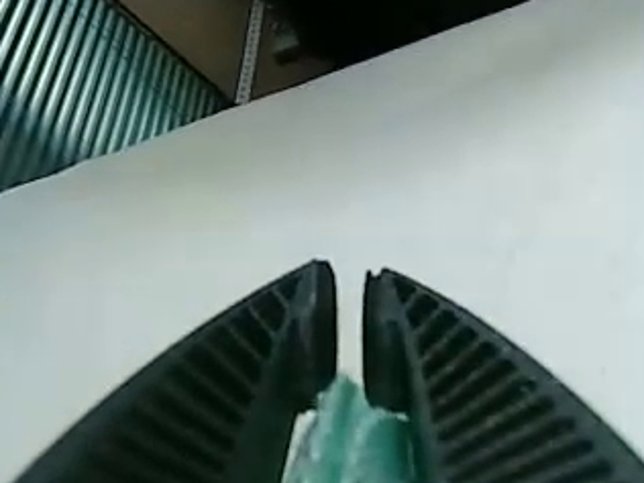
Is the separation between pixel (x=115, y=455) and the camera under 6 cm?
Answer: no
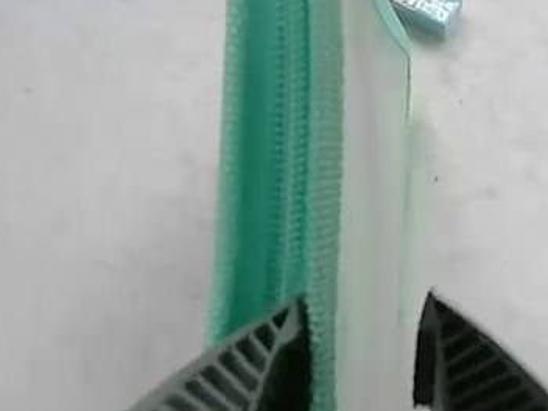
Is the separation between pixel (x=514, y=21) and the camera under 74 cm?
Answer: yes
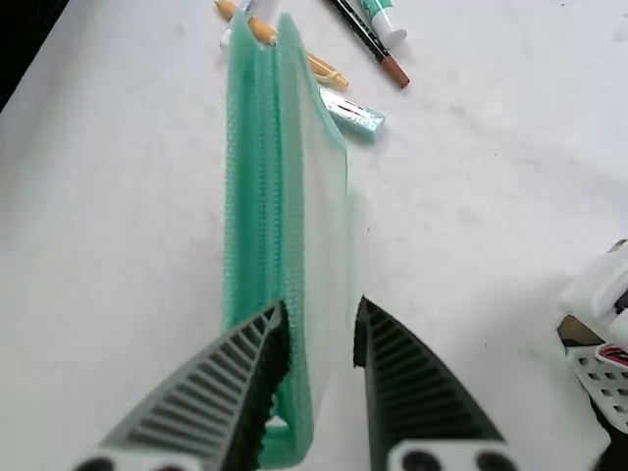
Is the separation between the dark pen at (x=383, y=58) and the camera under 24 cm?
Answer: no
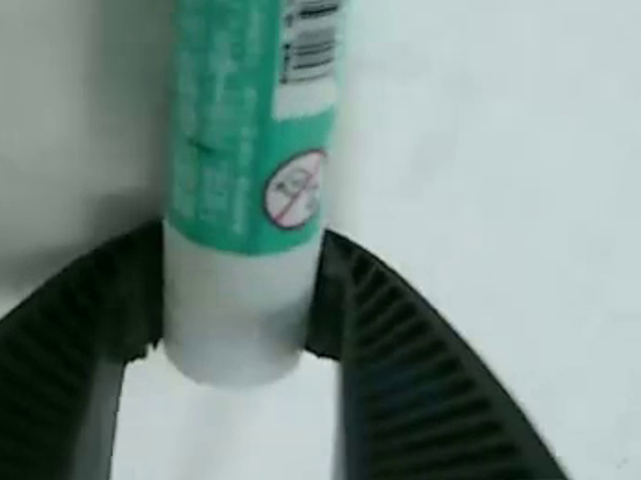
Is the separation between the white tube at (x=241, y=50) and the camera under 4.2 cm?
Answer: no
